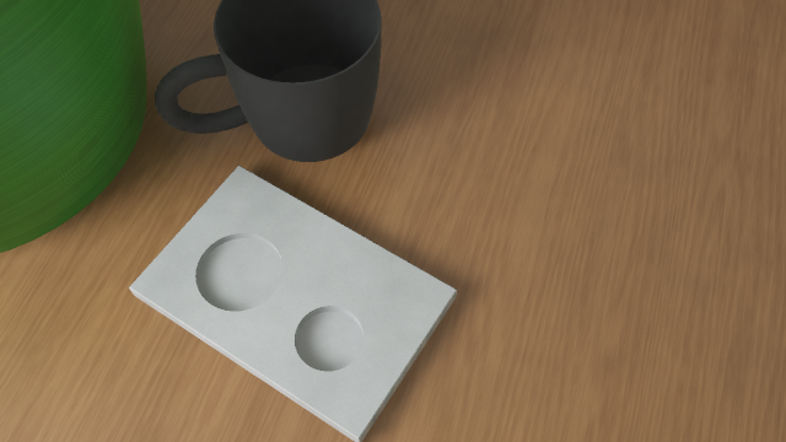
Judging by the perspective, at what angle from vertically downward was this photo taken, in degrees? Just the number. 30
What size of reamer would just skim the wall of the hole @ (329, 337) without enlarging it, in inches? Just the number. 1.2
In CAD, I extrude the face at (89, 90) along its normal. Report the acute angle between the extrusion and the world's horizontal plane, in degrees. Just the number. 7
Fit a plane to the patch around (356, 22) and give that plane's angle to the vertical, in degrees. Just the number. 4
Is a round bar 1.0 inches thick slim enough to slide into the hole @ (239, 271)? Yes
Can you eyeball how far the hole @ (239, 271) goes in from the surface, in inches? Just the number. 0.2
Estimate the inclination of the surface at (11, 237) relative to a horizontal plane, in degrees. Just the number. 75
